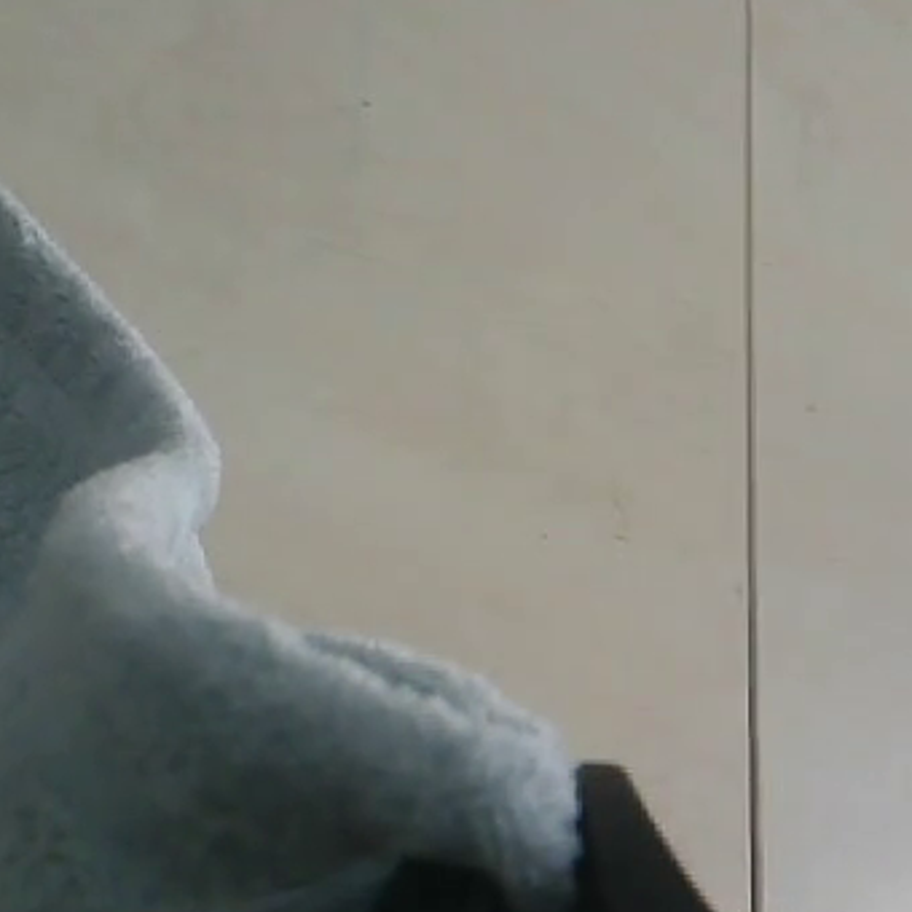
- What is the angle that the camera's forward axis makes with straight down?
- 42 deg
